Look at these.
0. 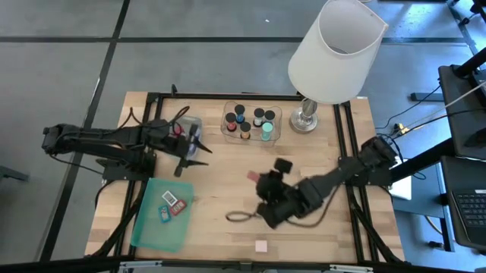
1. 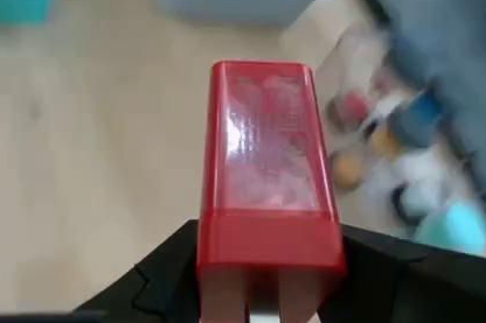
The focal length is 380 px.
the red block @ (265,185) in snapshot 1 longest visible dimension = 5.4 centimeters
